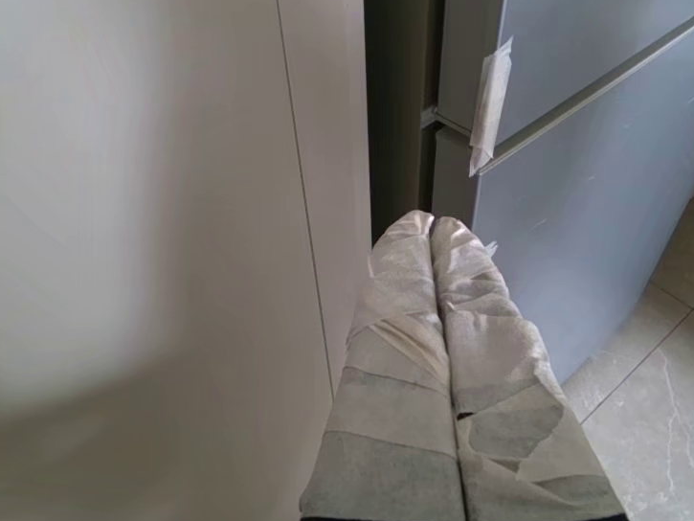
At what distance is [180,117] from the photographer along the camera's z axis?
0.360 meters

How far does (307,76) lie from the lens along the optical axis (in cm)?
40.7

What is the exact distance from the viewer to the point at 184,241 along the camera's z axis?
16.44 inches

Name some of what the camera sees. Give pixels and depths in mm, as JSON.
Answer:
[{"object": "cabinet panel", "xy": [50, 256], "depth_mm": 357}]

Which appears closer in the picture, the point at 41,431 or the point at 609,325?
the point at 41,431

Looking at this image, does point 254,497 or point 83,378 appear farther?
point 254,497

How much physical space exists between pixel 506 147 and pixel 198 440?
14.75 inches

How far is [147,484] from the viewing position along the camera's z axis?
0.563 m

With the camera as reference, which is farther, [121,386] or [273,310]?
[273,310]

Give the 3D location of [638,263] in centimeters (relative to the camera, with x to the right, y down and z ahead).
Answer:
(48.4, 0.5, 101.2)

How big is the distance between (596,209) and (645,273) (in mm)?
491

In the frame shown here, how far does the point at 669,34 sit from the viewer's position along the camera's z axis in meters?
0.575

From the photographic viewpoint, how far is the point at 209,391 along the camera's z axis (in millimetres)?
542

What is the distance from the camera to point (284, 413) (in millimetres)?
661

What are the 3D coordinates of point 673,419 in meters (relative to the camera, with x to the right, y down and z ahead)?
(0.622, 0.303, 1.152)

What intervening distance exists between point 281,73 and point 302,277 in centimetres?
19.4

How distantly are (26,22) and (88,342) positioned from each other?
0.688ft

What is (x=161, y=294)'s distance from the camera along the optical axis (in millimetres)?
433
